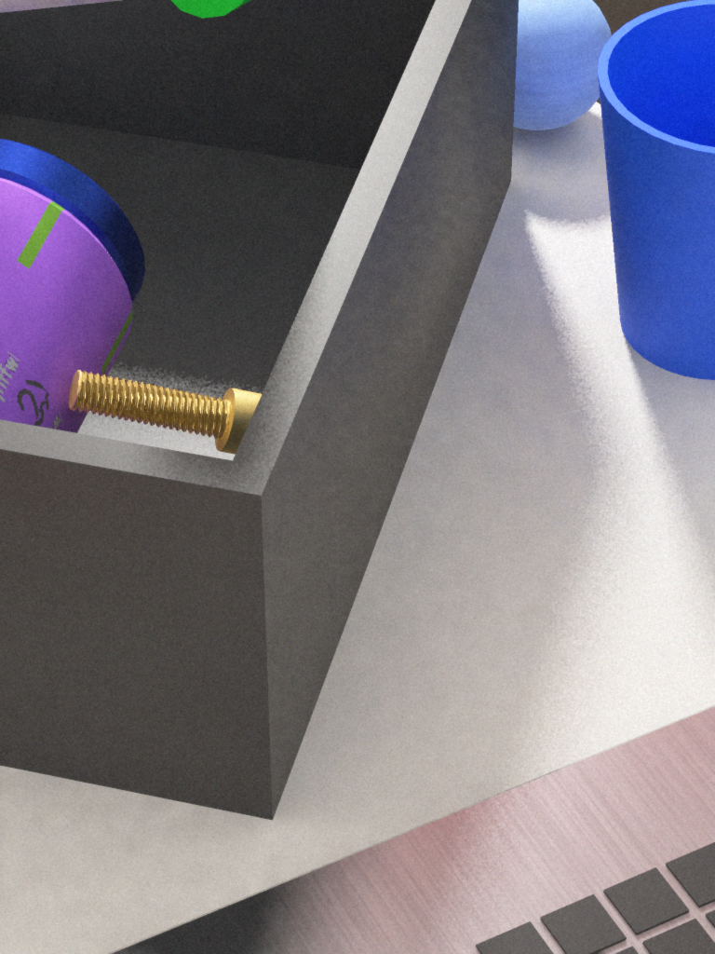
Question: between the bolt at pixel 167,407 and the spot at 36,110 which is further from camera
Answer: Seen from the camera, of the bolt at pixel 167,407 and the spot at 36,110 the further one is the spot at 36,110.

Question: How far away does the spot at 193,551 sit from the point where this was shot?
Answer: The spot at 193,551 has a depth from the camera of 27 inches.

Question: Depth to the spot at 639,566, please.
Answer: From where the picture was taken, the spot at 639,566 is about 33 inches away.

Question: What is the depth value of the spot at 614,798?
Answer: From the lens, the spot at 614,798 is about 30 inches away.

Question: Tell me the distance between the camera and the spot at 31,635.
Answer: From the lens, the spot at 31,635 is about 29 inches away.

